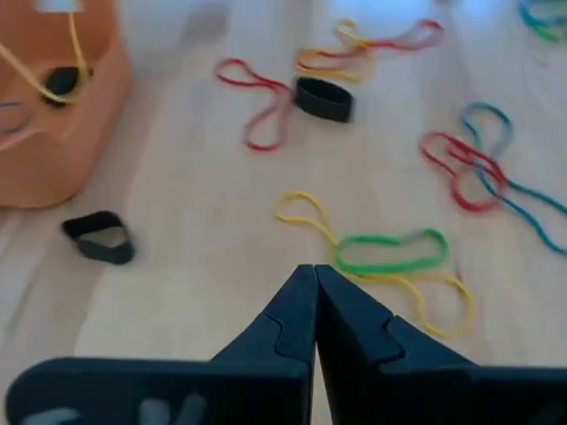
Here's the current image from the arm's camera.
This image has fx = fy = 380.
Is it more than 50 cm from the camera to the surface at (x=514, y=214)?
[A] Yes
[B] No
B
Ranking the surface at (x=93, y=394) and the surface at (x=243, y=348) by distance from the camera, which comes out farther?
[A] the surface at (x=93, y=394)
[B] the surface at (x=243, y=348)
B
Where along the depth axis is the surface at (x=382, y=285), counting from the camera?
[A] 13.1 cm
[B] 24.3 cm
B
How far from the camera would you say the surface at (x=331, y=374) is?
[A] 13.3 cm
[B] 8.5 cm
B
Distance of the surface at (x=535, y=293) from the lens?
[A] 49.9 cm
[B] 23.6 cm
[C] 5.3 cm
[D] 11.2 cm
B
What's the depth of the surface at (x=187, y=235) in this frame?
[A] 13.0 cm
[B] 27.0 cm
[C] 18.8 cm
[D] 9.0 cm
B
